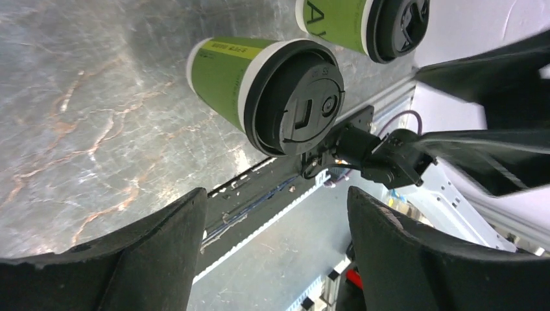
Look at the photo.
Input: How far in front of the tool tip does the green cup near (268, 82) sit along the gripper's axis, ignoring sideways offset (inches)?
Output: About 2.8 in.
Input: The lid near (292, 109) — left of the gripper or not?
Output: nope
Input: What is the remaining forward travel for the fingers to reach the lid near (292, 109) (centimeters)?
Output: Roughly 6.1 cm ahead of the tips.
